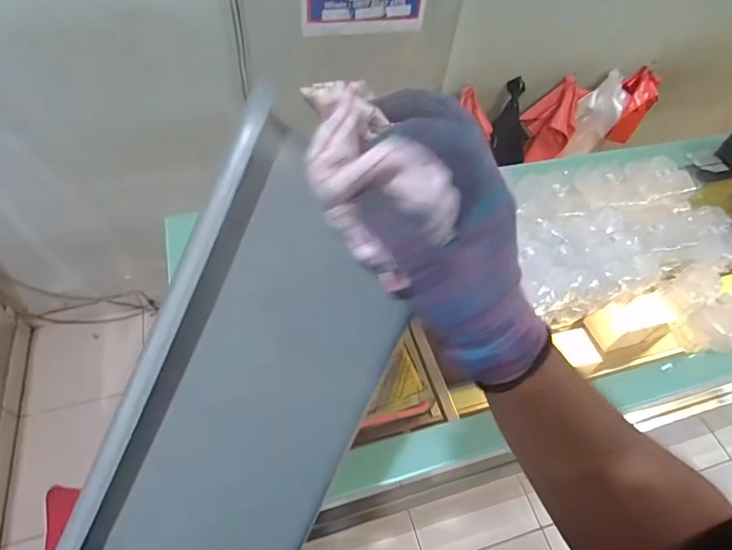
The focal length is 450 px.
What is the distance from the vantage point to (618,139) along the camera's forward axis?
1.57 m

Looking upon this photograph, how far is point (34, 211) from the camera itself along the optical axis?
1.25 meters

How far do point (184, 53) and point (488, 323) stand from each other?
43.38 inches

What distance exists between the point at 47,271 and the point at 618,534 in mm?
1632

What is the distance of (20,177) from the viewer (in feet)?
3.90

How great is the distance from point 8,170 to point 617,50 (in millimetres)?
1793

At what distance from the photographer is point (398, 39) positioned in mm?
1175

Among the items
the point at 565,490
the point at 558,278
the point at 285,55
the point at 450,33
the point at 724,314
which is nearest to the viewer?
the point at 565,490

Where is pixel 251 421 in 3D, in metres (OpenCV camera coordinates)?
(-0.066, 0.084, 0.257)

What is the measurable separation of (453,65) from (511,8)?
205mm

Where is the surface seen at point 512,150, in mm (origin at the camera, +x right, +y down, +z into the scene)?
(497, -422, 1526)

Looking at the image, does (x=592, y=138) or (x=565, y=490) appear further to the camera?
(x=592, y=138)

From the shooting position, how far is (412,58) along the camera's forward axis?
1222 millimetres

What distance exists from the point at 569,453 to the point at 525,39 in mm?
1351

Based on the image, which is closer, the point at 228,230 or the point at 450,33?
the point at 228,230

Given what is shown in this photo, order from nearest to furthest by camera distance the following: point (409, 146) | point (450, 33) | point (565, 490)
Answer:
point (409, 146)
point (565, 490)
point (450, 33)

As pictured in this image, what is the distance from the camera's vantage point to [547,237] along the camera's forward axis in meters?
0.82

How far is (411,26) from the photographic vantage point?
45.79 inches

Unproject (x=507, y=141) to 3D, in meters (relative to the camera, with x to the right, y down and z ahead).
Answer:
(0.477, -0.448, 1.515)

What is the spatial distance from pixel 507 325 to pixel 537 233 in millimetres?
600

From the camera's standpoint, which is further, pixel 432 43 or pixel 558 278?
pixel 432 43

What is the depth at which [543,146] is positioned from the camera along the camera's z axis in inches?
60.93

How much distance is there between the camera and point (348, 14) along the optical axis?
3.555ft
